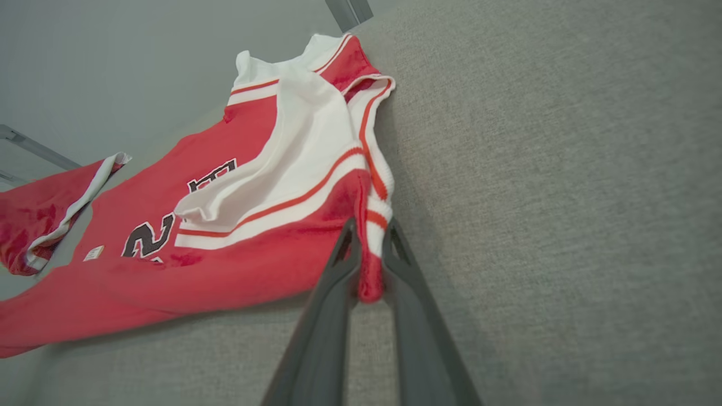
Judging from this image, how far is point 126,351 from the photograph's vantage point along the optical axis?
205 millimetres

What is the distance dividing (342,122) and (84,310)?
0.823 ft

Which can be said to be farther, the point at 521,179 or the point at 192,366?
the point at 192,366

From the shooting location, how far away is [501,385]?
10.1 cm

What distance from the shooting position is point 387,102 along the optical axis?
202 millimetres

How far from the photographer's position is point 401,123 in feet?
0.606

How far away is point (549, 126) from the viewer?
13.8 cm

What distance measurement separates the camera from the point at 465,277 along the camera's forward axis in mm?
123

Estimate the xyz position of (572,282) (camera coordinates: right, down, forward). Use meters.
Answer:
(0.082, 0.031, 0.105)

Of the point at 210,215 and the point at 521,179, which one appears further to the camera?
the point at 210,215

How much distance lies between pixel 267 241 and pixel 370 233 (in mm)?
81

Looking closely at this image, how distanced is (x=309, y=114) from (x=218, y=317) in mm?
142

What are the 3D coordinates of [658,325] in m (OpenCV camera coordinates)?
(0.101, 0.042, 0.089)

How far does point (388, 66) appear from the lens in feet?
0.743

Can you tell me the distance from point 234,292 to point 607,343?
0.166 meters

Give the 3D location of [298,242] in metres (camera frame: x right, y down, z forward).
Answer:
(-0.032, 0.021, 0.144)

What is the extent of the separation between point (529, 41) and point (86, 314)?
14.77 inches

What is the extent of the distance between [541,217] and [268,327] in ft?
0.491

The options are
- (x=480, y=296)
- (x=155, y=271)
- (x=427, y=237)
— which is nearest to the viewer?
(x=480, y=296)

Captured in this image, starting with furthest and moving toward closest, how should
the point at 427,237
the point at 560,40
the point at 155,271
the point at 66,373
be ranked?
the point at 66,373 → the point at 155,271 → the point at 560,40 → the point at 427,237

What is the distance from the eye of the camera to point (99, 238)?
31.1 cm

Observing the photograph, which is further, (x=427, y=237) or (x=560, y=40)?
(x=560, y=40)

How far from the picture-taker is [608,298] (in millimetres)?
98
